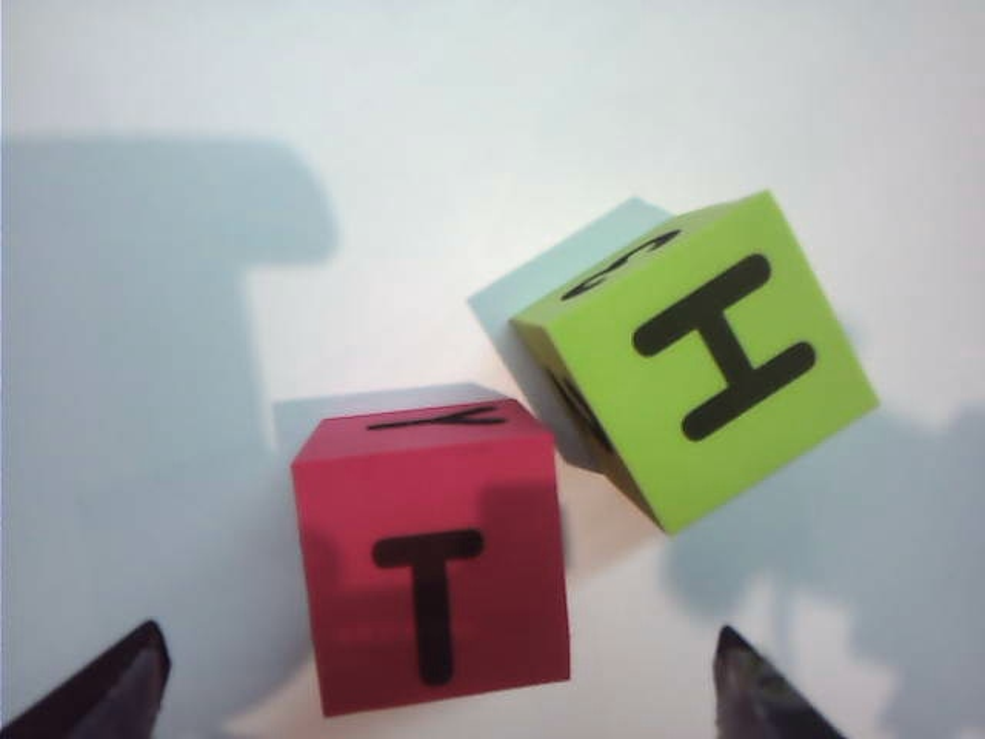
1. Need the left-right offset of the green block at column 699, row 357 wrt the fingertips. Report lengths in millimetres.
47 mm to the right
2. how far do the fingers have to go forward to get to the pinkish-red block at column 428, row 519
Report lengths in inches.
1.5 in
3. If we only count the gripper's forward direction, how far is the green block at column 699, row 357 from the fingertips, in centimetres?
5.7 cm
